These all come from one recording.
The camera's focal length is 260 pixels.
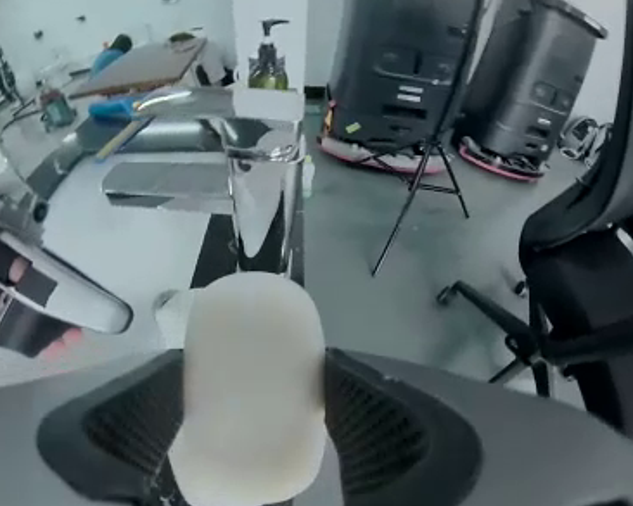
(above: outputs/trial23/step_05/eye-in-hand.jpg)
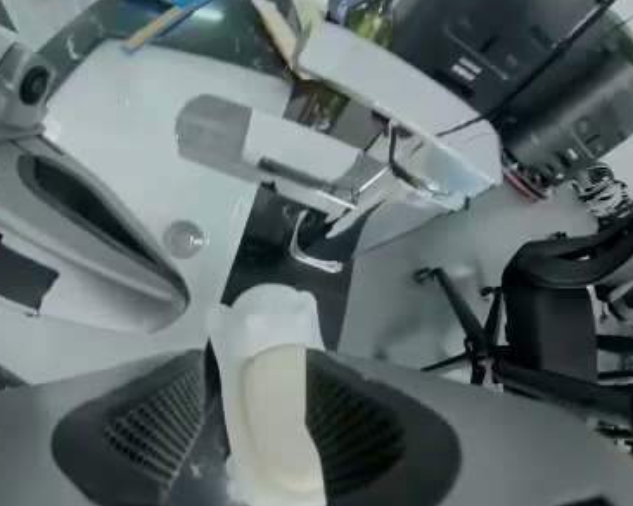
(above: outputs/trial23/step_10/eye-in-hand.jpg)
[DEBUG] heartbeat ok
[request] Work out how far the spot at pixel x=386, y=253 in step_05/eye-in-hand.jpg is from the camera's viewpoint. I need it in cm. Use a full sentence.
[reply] The estimated depth of the spot at pixel x=386, y=253 in step_05/eye-in-hand.jpg from the camera is 92.2 cm.
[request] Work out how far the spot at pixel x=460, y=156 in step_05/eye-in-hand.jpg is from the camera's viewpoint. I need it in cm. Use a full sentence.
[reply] The scene depth at the spot at pixel x=460, y=156 in step_05/eye-in-hand.jpg is 149.5 cm.
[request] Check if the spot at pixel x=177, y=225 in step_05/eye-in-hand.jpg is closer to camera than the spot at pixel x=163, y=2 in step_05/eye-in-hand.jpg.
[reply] Yes.
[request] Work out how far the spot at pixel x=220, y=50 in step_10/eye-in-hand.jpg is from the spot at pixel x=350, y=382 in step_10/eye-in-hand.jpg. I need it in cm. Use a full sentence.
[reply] The estimated distance from the spot at pixel x=350, y=382 in step_10/eye-in-hand.jpg to the spot at pixel x=220, y=50 in step_10/eye-in-hand.jpg is 40.2 cm.
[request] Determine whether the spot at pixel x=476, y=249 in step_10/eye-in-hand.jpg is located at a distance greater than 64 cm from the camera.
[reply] Yes.
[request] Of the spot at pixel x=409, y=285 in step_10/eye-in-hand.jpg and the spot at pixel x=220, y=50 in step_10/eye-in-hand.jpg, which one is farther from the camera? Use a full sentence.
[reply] Between the spot at pixel x=220, y=50 in step_10/eye-in-hand.jpg and the spot at pixel x=409, y=285 in step_10/eye-in-hand.jpg, the greater distance from the camera belongs to the spot at pixel x=409, y=285 in step_10/eye-in-hand.jpg.
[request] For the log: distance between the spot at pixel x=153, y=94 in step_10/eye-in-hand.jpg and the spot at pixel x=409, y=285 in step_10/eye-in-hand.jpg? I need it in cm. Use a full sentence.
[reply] From the spot at pixel x=153, y=94 in step_10/eye-in-hand.jpg to the spot at pixel x=409, y=285 in step_10/eye-in-hand.jpg it is 96.1 cm.
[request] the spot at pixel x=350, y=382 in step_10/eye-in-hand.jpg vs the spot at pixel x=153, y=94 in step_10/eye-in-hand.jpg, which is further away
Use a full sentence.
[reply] Of the spot at pixel x=350, y=382 in step_10/eye-in-hand.jpg and the spot at pixel x=153, y=94 in step_10/eye-in-hand.jpg, the one sitting further away is the spot at pixel x=153, y=94 in step_10/eye-in-hand.jpg.
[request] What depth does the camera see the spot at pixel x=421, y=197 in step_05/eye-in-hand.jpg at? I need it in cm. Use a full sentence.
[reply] The camera's distance to the spot at pixel x=421, y=197 in step_05/eye-in-hand.jpg comes out to 121.3 cm.
